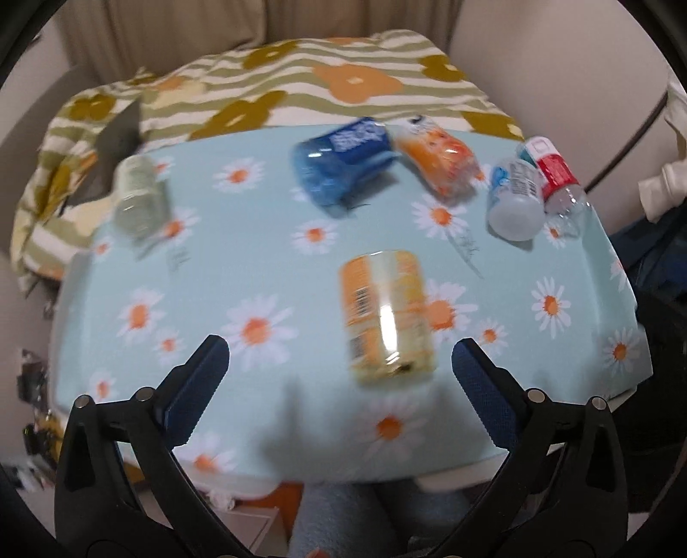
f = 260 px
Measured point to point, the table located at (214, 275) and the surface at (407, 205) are 20.1 cm apart.
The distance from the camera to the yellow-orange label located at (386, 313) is 15.7 cm.
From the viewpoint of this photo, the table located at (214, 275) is 22.7 cm away.
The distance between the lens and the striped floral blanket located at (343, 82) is 70.1 cm.
